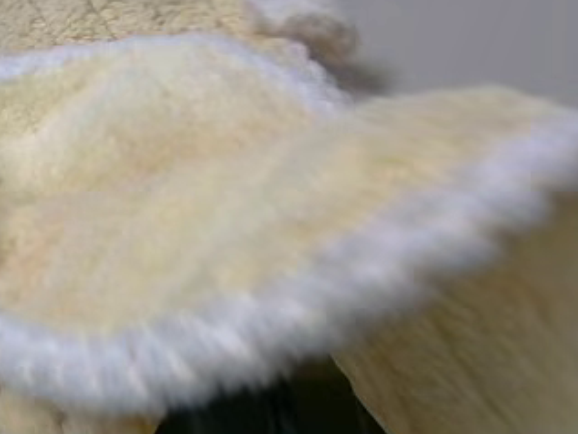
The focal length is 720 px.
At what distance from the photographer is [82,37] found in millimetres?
160

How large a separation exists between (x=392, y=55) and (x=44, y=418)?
126mm

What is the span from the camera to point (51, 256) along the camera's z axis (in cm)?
10.4

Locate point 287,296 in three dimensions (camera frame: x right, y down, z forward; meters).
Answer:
(0.000, 0.007, 0.068)

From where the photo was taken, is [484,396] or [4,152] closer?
[484,396]

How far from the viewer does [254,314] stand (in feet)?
0.222

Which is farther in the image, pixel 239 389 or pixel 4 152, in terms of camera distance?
pixel 4 152

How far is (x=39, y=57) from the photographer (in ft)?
0.492

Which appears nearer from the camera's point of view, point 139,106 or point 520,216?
point 520,216

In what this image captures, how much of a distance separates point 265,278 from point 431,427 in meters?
0.039

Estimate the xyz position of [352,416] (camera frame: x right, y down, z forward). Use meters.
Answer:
(0.006, 0.019, 0.069)

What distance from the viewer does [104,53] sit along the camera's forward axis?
0.497ft

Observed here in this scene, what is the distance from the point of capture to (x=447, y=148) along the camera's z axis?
2.72 inches

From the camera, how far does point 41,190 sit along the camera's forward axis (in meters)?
0.128

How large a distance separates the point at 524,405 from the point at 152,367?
5.2 centimetres

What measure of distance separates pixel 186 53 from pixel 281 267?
0.291 ft

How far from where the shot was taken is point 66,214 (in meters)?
0.117
